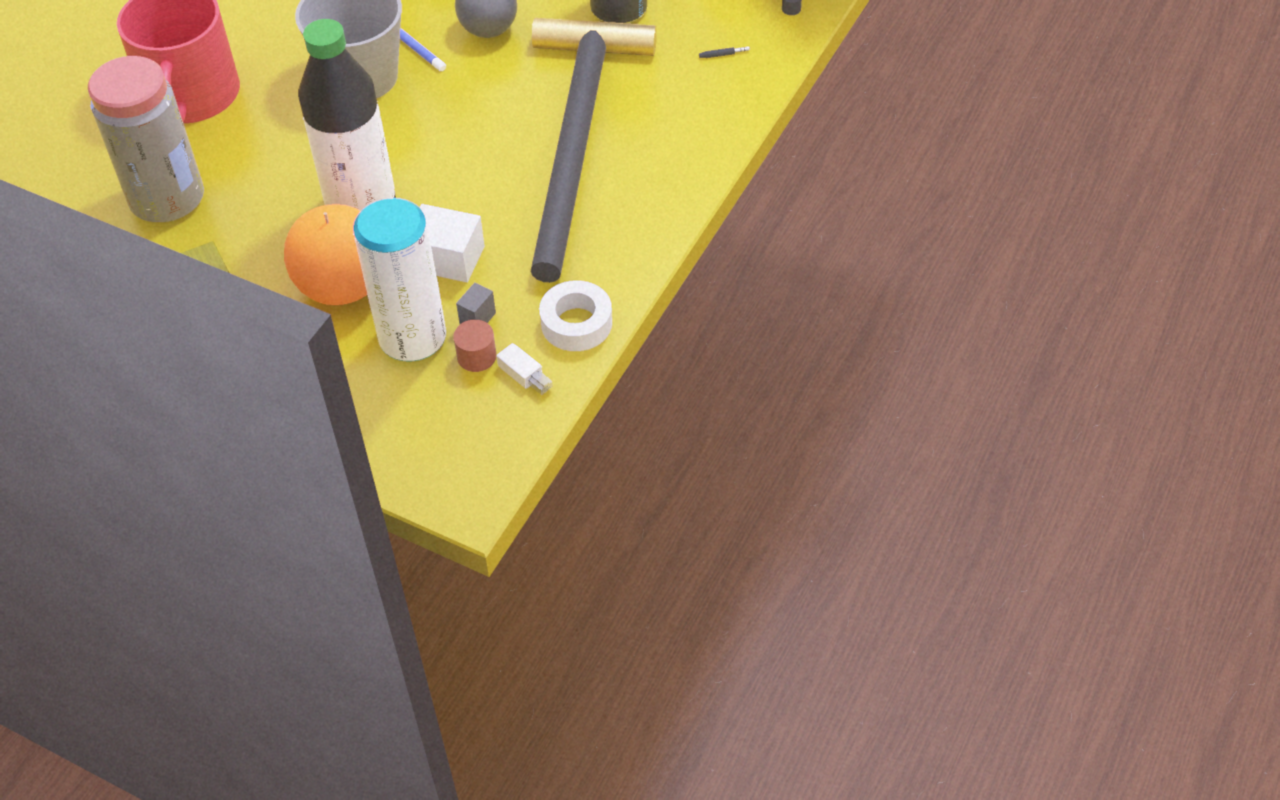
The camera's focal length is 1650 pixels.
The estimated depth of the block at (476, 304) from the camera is 1.3 meters.
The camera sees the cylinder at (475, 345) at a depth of 1.3 meters.
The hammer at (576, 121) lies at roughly 1.4 meters from the camera.
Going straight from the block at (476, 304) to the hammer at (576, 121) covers 0.2 meters.
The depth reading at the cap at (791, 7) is 1.5 meters.
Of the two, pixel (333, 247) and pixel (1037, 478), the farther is pixel (1037, 478).
